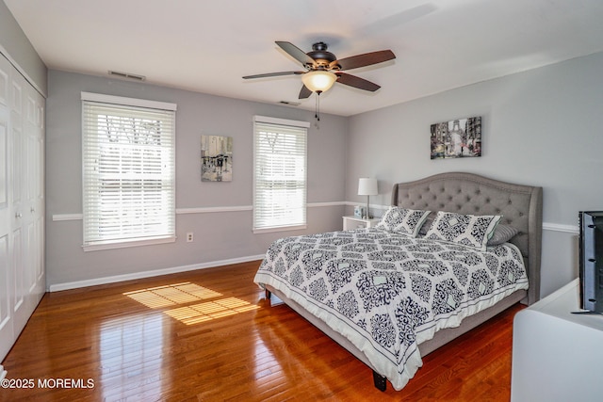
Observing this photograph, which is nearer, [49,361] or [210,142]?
[49,361]

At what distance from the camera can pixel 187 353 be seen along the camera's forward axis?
227 centimetres

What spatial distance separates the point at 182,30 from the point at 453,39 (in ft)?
7.47

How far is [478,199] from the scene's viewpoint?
358 cm

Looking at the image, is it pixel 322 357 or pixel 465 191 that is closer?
pixel 322 357

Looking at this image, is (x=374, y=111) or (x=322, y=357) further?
(x=374, y=111)

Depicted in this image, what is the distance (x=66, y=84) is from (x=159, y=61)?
48.6 inches

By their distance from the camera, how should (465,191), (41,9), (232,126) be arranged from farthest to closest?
(232,126) > (465,191) > (41,9)

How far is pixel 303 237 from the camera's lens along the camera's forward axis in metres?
3.32

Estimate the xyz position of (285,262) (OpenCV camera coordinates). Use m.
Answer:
(-0.15, 0.60, 2.95)

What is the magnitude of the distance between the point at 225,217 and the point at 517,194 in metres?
3.73

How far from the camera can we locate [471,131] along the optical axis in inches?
145

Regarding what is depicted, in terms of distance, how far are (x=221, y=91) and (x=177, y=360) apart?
3.33 m

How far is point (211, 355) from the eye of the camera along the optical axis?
225 cm

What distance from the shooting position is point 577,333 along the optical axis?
98cm

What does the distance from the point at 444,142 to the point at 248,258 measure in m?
3.30

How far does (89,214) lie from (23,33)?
1918mm

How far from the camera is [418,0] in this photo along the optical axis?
2.03 metres

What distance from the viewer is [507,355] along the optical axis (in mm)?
2252

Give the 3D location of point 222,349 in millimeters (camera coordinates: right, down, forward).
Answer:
(-608, 1150, 2328)

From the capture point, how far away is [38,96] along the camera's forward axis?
3.01 m

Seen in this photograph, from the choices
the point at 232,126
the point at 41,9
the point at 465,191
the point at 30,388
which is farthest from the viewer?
the point at 232,126

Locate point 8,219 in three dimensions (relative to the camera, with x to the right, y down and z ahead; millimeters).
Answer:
(-2127, 137, 2191)
